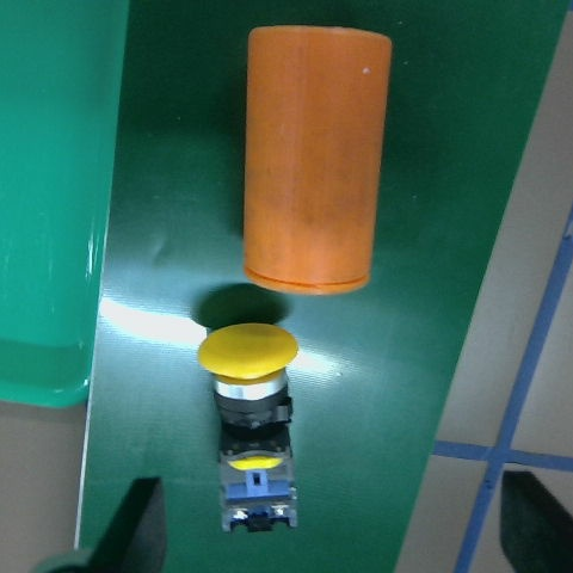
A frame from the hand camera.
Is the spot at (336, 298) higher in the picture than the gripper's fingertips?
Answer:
yes
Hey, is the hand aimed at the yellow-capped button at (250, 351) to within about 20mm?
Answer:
no
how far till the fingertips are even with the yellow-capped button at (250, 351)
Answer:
52mm
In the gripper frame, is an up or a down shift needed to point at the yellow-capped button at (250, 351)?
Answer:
up
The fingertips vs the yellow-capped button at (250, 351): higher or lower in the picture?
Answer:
lower
